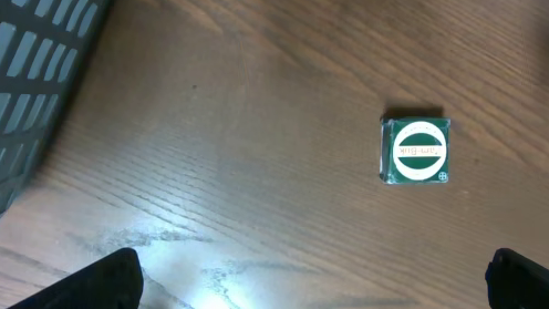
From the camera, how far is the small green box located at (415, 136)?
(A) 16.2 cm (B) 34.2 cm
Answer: B
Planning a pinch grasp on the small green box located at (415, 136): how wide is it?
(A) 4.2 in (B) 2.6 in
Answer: B
